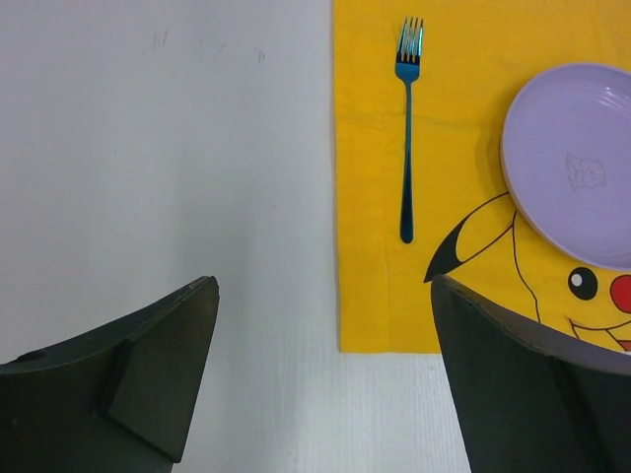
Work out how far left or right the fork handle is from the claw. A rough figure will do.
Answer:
right 0.07 m
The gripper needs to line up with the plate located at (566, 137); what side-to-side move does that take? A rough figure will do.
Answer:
right 0.23 m
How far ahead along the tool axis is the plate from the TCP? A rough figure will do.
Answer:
0.23 m
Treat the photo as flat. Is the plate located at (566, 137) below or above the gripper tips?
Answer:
above
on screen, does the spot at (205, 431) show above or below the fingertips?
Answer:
below
